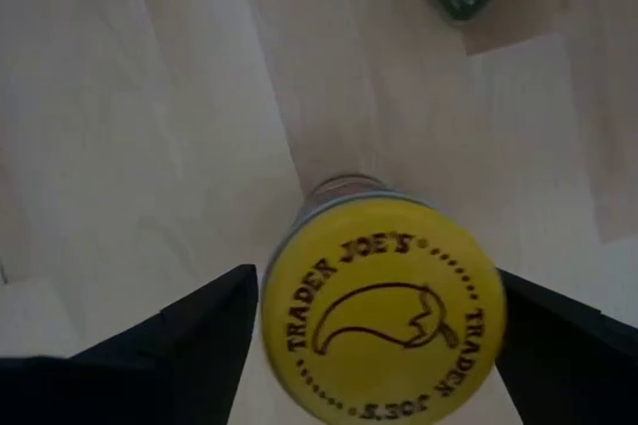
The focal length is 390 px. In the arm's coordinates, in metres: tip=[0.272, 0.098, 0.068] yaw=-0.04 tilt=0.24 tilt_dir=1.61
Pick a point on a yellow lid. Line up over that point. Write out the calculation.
Yellow lid: pixel (384, 312)
Spot straight below the gripper: (365, 278)
Offset right in the picture ≈ 0.001 m
Offset up in the picture ≈ 0.002 m
Picture right, in the arm's axes = (cos(yaw), sin(yaw)) = (cos(-0.04), sin(-0.04)) = (0.999, -0.040)
Picture up, in the arm's axes = (-sin(yaw), cos(yaw)) = (0.040, 0.999)
Move = offset right × picture right + offset up × picture up = 0.001 × (0.999, -0.040) + 0.002 × (0.040, 0.999) = (0.001, 0.002) m
Goal = tip + move = (0.272, 0.098) + (0.001, 0.002) = (0.273, 0.100) m
Length of the move = √(0.001² + 0.002²) = 0.002 m
Lined up already (within 0.02 m)? 0.002 < 0.02, so yes
